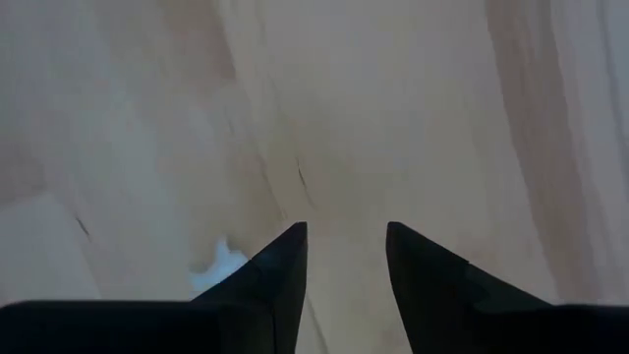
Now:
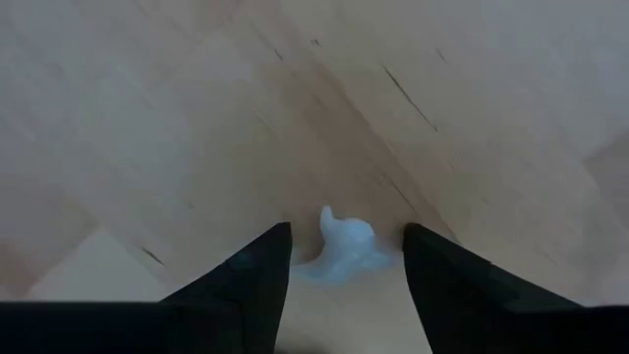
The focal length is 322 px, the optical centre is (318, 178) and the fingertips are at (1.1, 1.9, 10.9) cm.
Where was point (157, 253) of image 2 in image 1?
[87, 225]
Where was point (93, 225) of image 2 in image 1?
[41, 189]
